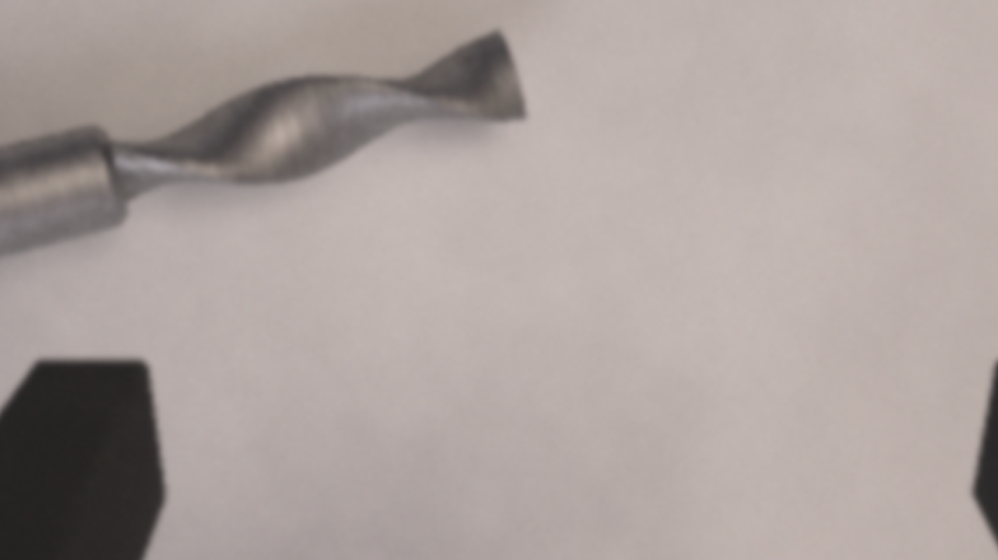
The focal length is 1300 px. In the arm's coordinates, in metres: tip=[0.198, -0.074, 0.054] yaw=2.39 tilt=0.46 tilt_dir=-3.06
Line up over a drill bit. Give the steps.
Drill bit: pixel (82, 180)
Going straight down, the gripper lands at: (385, 284)
Gap right in the picture ≈ -0.034 m
Gap up in the picture ≈ 0.016 m
Picture right, in the arm's axes = (cos(yaw), sin(yaw)) = (cos(2.39), sin(2.39)) = (-0.731, 0.683)
Picture up, in the arm's axes = (-sin(yaw), cos(yaw)) = (-0.683, -0.731)
Move = gap right × picture right + gap up × picture up = -0.034 × (-0.731, 0.683) + 0.016 × (-0.683, -0.731) = (0.014, -0.035) m
New position = tip + move = (0.198, -0.074) + (0.014, -0.035) = (0.212, -0.109) m
Length of the move = √(0.014² + (-0.035)²) = 0.038 m
Lined up to begin with (within 0.02 m)? 0.038 ≥ 0.02, so no
